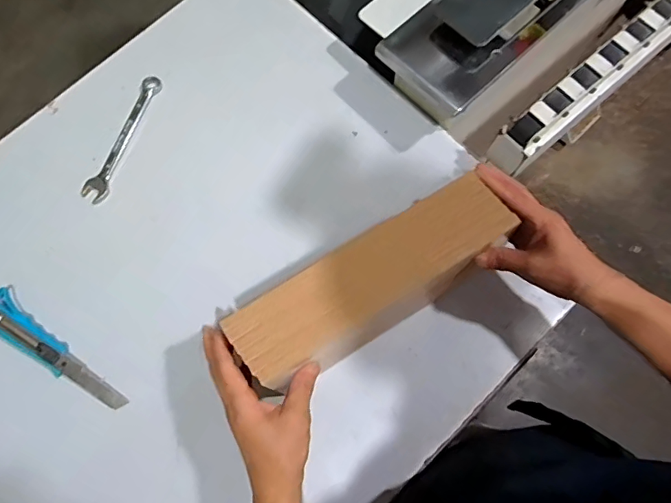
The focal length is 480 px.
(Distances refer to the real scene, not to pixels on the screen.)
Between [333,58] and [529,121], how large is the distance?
11.45 inches

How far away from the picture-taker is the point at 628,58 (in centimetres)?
58.6

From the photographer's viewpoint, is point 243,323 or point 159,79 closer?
point 243,323

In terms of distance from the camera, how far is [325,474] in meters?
0.546

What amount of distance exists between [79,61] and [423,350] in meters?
2.083

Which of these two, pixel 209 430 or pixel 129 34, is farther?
pixel 129 34

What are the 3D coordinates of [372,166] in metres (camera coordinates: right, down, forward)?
(0.052, -0.118, 0.666)

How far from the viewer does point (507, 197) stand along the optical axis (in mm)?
487

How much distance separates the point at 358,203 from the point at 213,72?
28.8 cm

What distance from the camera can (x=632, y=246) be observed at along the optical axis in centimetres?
156.7

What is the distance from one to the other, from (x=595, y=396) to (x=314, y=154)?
1.192m

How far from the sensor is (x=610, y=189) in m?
1.609

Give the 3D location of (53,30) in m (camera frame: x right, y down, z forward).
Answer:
(-1.179, -0.923, 2.004)

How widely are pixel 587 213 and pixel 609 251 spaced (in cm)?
14.1

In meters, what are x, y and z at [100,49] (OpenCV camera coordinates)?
(-1.012, -0.872, 2.067)

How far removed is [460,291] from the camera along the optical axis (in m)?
0.594

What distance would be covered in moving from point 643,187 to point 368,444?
151.8 centimetres

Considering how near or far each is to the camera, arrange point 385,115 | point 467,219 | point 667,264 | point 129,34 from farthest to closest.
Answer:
point 129,34, point 667,264, point 385,115, point 467,219

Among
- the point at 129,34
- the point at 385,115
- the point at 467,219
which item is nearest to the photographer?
the point at 467,219

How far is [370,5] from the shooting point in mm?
625

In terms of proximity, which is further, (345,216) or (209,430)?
(345,216)

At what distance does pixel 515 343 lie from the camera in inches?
23.00

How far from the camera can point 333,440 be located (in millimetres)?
565
